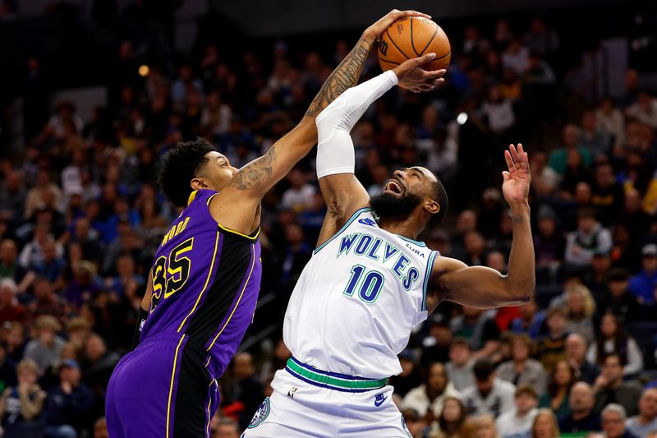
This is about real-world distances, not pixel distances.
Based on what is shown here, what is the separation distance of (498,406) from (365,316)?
5530 millimetres

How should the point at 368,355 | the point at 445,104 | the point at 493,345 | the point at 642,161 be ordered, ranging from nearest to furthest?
the point at 368,355 → the point at 493,345 → the point at 642,161 → the point at 445,104

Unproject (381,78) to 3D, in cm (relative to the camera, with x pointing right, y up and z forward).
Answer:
(29, 76, 532)

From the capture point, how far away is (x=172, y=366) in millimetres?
4711

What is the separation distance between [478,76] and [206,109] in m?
4.86

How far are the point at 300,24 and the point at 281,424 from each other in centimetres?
1675

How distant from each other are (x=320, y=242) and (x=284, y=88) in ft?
42.0

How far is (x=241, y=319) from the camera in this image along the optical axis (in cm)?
497

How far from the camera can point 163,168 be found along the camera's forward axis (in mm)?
5410

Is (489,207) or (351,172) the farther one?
(489,207)

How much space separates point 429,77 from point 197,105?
41.1ft

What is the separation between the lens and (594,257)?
11422mm

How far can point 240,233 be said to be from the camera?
493cm

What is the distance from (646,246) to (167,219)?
22.5 ft

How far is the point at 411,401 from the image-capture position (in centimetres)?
1021

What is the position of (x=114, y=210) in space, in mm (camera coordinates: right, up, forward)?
(-3310, 127, 15273)

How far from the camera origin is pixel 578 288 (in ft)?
34.8

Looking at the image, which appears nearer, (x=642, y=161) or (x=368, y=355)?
(x=368, y=355)

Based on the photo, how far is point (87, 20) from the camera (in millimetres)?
21438

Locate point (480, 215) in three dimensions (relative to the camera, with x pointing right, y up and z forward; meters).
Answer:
(2.06, 0.04, 13.40)

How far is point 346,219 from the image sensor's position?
17.1 ft

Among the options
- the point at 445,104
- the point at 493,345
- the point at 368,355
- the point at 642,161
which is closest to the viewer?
the point at 368,355
